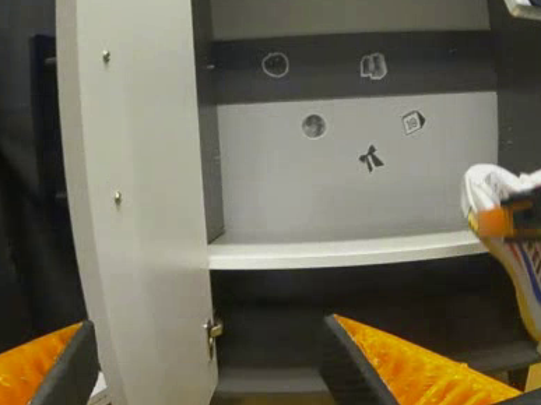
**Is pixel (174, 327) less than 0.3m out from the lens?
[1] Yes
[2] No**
[2] No

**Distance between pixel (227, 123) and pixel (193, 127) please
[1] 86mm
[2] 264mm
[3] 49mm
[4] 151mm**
[2] 264mm

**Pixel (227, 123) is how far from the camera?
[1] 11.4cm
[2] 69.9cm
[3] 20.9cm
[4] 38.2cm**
[2] 69.9cm

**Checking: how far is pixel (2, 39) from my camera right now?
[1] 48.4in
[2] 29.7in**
[2] 29.7in

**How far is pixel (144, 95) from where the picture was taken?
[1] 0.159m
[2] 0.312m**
[2] 0.312m

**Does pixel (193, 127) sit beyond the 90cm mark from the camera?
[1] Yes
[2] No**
[2] No

